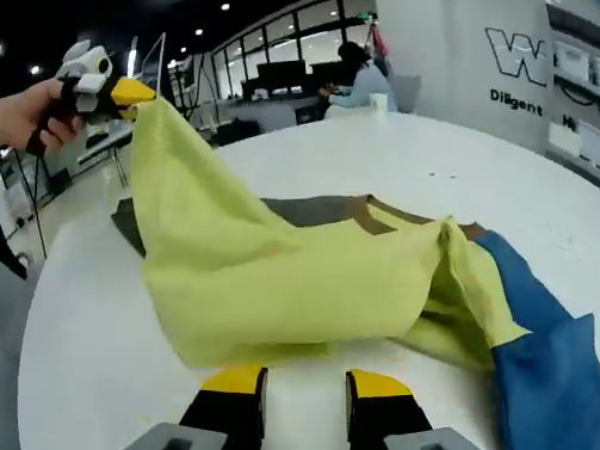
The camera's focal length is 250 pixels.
Question: Do you think the point at (137, 294) or the point at (440, 312) is closer to the camera?
Answer: The point at (440, 312).

Question: What distance is the point at (134, 373) from the camera at?
Answer: Approximately 12.1 centimeters.

Question: How far off is the point at (204, 158) from whoever took this picture?
Answer: It's roughly 20.3 centimeters from the lens.

Question: Tell me which of the point at (174, 347) and the point at (387, 53) is more distant from the lens.
Answer: The point at (387, 53) is more distant.

Question: Checking: how far is the point at (137, 294) from the point at (440, 312)?
Answer: approx 24.1 centimeters

Question: Give me the depth of the point at (165, 381).
Answer: That's 11.8 centimeters.

Question: Find the distance between the point at (134, 373) and the point at (165, 381).
Answer: roughly 2.8 centimeters

